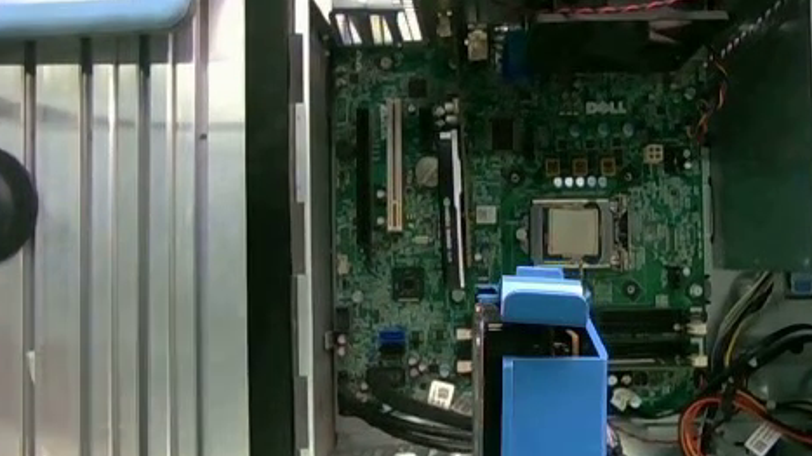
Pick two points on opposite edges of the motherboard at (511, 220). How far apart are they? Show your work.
Physical size ≈ 24.2 cm
Opposite edges: (336, 222), (702, 219)
Size in pixels = √((702 - 336)² + (222 - 219)²) = 366 px
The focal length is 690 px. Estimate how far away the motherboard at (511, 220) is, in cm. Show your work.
Depth = focal length × physical size / size in pixels = 690 × 24.2 / 366 = 45.6 cm
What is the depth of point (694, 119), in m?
0.458
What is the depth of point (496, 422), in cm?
13.5
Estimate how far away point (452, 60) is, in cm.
45.3
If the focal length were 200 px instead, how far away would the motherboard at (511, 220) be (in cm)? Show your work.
Depth = focal length × physical size / size in pixels = 200 × 24.2 / 366 = 13.2 cm
